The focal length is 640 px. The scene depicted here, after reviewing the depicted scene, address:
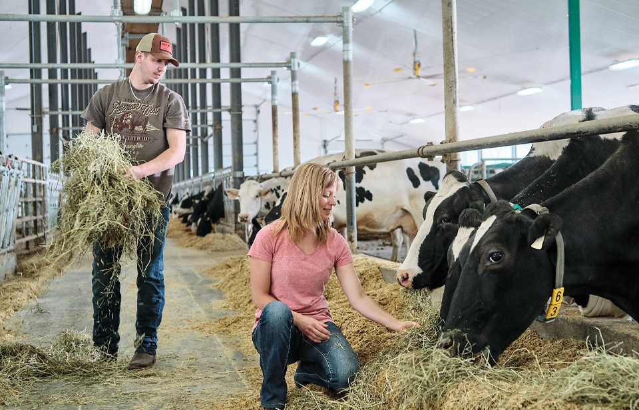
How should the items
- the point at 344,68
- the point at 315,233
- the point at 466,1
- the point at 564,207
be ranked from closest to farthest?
the point at 564,207
the point at 315,233
the point at 344,68
the point at 466,1

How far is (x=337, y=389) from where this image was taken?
2592 mm

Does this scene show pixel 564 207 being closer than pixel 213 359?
Yes

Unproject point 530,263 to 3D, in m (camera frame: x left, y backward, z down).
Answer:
(-0.71, -2.16, 0.20)

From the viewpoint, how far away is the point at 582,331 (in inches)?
105

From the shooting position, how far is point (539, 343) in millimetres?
2727

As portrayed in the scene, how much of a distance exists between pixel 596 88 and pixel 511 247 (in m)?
17.8

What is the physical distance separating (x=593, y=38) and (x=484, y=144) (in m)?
12.6

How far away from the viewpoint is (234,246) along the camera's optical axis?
35.1 ft

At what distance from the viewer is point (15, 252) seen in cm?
820

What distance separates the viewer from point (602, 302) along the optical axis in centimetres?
275

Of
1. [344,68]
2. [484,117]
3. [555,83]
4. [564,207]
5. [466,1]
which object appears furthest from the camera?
[484,117]

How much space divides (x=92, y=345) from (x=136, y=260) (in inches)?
22.5

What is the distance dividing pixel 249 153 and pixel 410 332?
31562 millimetres

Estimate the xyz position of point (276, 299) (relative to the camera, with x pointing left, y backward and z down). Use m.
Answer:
(0.18, -2.73, 0.40)

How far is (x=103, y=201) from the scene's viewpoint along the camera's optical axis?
10.2ft

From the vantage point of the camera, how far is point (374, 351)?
297cm

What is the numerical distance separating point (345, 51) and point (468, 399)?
16.2ft

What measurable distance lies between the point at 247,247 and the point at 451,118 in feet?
21.4

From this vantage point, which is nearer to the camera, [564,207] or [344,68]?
[564,207]

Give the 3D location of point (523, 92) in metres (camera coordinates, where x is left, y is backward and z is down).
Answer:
(-6.34, -19.78, -3.49)

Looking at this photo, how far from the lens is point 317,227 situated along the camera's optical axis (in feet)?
8.96

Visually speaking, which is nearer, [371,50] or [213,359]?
[213,359]
